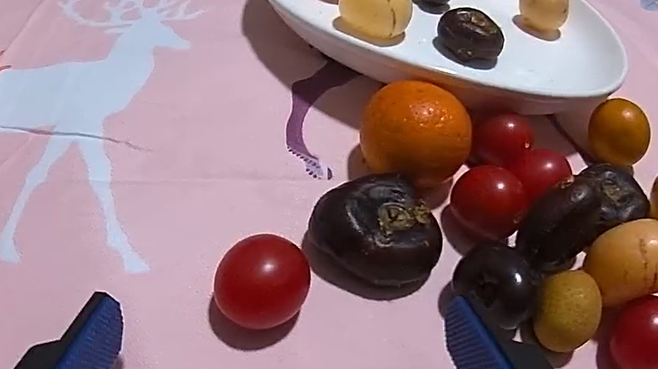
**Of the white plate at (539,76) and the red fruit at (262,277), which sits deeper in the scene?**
white plate

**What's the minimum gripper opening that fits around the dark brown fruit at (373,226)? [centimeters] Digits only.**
4.5

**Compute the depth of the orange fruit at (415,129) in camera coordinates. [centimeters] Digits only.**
16.6

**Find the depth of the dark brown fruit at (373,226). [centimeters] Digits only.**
15.1

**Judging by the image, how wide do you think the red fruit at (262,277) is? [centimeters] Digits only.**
2.8

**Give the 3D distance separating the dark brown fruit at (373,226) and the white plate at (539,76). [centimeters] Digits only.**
18.0

